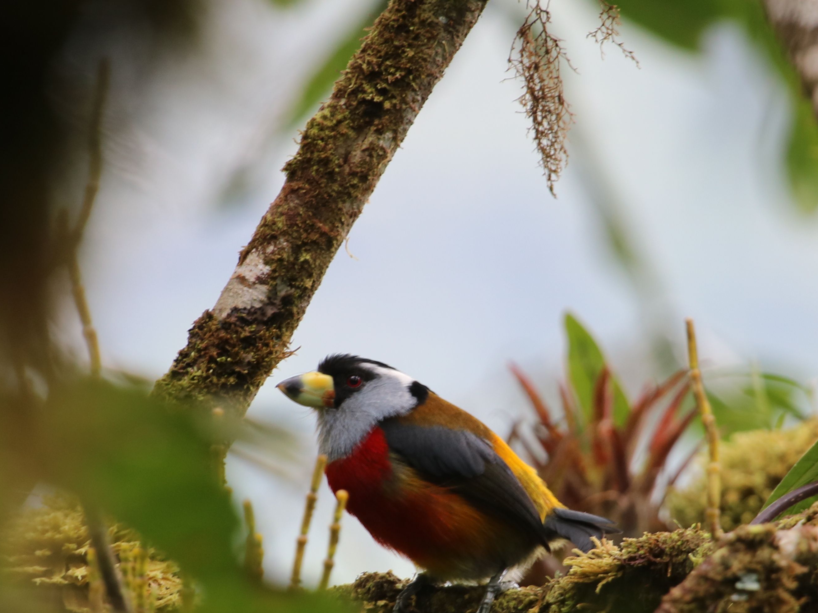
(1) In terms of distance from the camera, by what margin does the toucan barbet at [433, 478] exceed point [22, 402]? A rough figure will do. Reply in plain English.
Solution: By about 380 mm.
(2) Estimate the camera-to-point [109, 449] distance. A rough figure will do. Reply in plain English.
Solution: 309 mm.
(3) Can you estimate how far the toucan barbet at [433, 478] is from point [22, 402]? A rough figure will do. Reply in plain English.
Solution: Straight line: 398 mm.
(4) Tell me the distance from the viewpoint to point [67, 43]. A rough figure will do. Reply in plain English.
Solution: It's 298 mm away.
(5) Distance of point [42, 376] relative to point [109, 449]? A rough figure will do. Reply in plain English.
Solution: Best guess: 23 mm.
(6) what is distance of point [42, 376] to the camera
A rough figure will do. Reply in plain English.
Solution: Depth: 303 mm.
